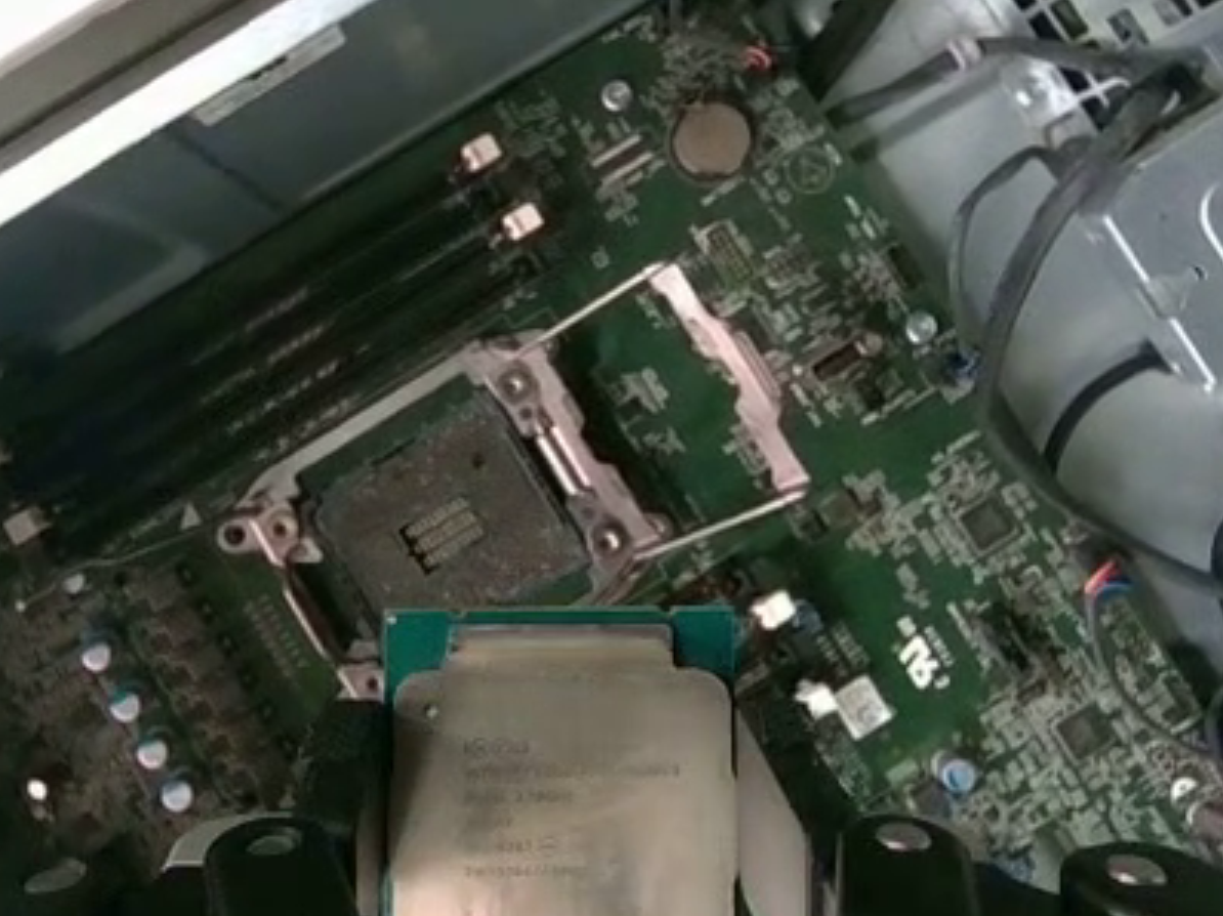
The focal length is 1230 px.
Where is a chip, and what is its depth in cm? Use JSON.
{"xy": [450, 527], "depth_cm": 31.6}
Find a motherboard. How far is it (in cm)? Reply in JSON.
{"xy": [613, 345], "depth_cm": 32.1}
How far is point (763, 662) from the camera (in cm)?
30.3
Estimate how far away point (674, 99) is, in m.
0.325
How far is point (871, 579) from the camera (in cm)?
31.5
